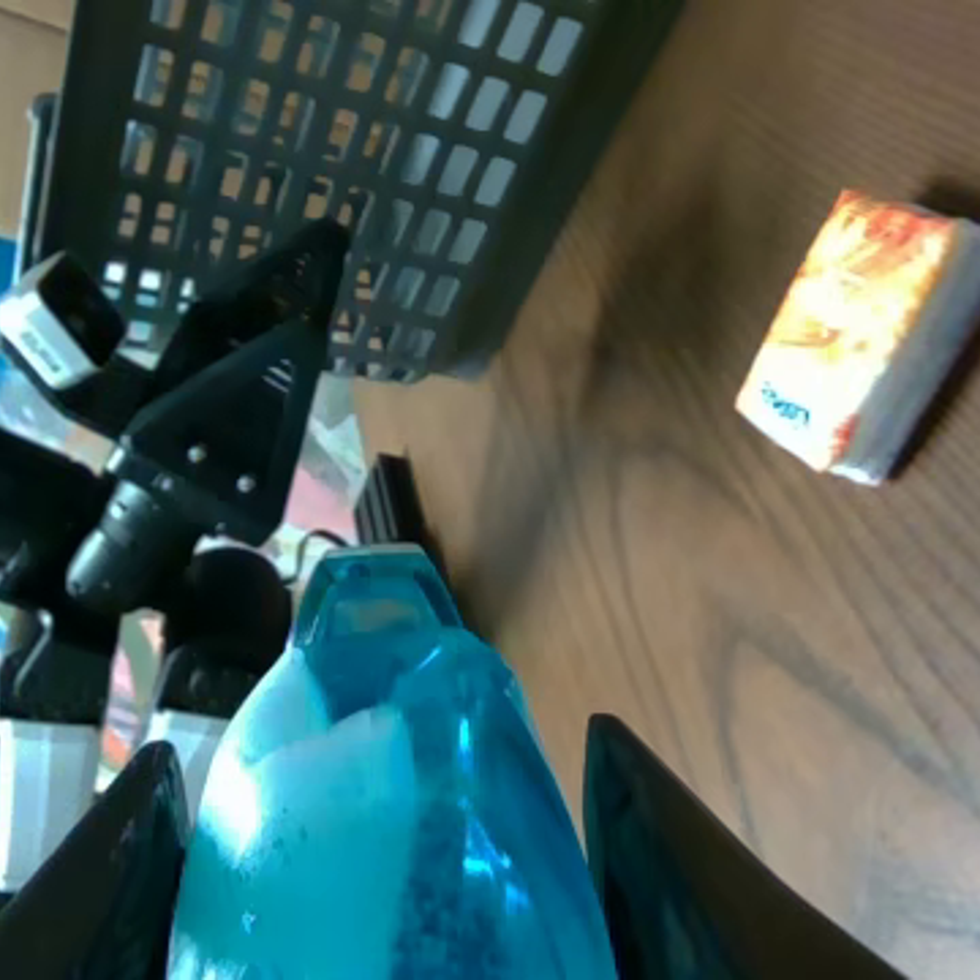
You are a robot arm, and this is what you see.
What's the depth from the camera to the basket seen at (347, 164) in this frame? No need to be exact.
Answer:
about 445mm
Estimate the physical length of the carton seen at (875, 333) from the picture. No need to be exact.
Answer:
about 73mm
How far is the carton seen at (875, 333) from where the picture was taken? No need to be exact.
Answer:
about 237mm
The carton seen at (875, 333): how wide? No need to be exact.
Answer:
about 52mm
